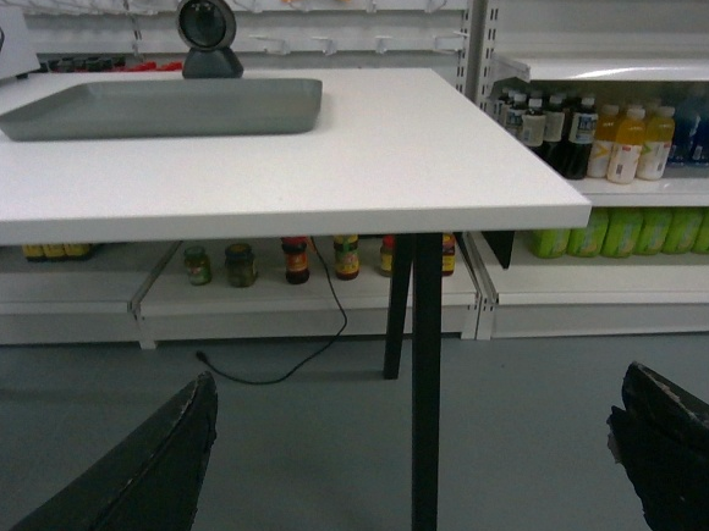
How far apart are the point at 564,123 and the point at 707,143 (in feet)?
1.559

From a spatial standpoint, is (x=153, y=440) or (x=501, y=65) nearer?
(x=153, y=440)

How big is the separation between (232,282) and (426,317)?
81.2 centimetres

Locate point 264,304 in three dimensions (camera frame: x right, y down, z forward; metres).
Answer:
(-0.236, 0.102, 1.291)

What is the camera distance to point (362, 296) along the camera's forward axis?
1.291m

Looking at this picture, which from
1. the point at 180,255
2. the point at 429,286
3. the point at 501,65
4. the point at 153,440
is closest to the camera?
the point at 153,440

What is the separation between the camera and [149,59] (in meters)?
1.370

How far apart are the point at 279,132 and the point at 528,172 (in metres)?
0.276

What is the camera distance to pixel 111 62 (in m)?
1.333

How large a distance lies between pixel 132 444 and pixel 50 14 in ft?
5.285

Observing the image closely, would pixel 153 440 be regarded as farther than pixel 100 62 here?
No

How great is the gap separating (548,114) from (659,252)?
1.975 ft

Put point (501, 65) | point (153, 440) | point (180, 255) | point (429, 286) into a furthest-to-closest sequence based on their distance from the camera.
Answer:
1. point (180, 255)
2. point (501, 65)
3. point (429, 286)
4. point (153, 440)

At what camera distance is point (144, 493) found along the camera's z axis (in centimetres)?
7.3

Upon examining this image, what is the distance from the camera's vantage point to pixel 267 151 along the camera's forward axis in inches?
19.72

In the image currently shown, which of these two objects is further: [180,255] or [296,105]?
[180,255]

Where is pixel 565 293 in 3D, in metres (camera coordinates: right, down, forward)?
(0.562, 0.075, 1.280)

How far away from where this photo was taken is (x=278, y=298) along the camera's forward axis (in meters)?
1.292

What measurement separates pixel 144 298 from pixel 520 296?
39.47 inches

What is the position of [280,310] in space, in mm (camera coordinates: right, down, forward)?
(-196, 119, 1299)

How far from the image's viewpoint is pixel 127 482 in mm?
70

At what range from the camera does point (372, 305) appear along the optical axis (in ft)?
4.239

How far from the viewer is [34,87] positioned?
0.838 metres
